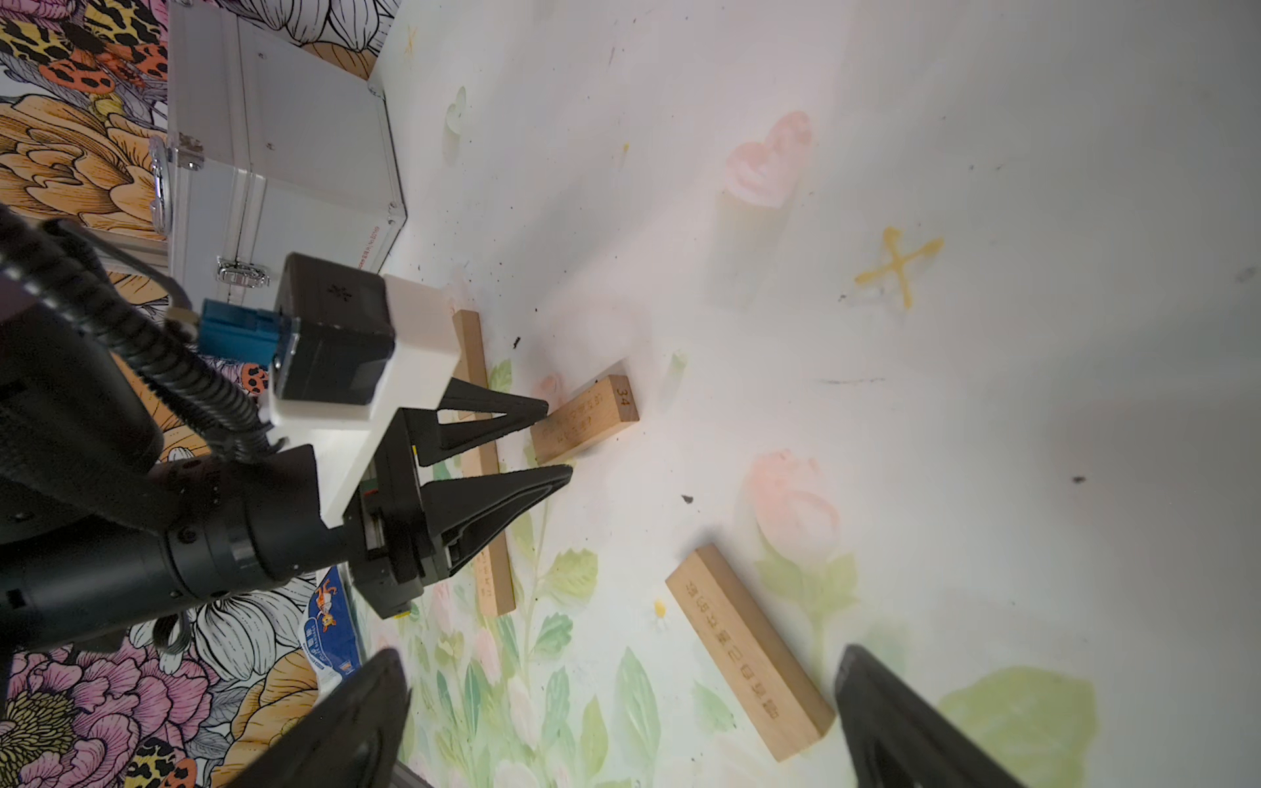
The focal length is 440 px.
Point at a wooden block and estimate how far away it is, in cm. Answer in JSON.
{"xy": [790, 712], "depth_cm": 16.6}
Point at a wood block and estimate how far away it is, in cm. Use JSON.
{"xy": [488, 567], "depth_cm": 31.4}
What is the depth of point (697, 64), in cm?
20.7
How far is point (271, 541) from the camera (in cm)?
17.6
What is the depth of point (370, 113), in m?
0.455
